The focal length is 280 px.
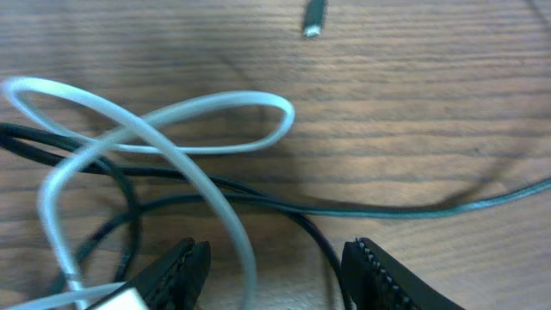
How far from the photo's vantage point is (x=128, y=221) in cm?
12.6

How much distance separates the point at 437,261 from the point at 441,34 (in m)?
0.140

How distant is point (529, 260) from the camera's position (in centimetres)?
14.8

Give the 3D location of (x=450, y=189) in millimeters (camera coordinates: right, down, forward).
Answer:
(95, 18, 152)

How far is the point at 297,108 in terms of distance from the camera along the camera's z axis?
0.153 metres

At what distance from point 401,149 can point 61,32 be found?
0.636 feet

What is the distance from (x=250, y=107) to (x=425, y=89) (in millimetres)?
106

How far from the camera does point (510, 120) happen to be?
170 mm

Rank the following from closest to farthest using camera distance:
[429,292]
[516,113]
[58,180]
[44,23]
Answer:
[429,292], [58,180], [44,23], [516,113]

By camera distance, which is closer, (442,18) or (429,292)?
(429,292)

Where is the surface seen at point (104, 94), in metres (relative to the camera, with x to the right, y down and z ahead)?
(-0.088, -0.031, 0.141)

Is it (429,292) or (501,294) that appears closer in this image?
(429,292)

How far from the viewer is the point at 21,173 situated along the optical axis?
0.126 meters

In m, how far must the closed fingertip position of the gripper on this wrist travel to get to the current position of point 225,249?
0.042

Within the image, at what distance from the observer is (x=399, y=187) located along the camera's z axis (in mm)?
149

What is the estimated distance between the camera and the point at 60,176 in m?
0.127

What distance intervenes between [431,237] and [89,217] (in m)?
0.166

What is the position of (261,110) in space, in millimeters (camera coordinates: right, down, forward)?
(-9, -24, 150)

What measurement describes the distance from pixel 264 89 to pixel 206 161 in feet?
0.165

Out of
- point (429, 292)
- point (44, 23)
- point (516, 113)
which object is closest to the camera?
point (429, 292)

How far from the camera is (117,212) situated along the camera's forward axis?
0.127 metres

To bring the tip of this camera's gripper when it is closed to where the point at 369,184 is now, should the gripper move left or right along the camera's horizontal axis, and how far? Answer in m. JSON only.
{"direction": "right", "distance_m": 0.049}

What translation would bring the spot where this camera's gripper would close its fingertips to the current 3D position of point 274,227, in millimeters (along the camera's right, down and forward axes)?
(-1, 1, 40)

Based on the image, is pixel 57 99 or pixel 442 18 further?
pixel 442 18

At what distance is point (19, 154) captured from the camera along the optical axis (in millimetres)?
128

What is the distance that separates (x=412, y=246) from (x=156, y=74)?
6.31 inches

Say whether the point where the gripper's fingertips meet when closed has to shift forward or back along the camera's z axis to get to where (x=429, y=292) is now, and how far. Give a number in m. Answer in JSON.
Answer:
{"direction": "back", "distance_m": 0.034}
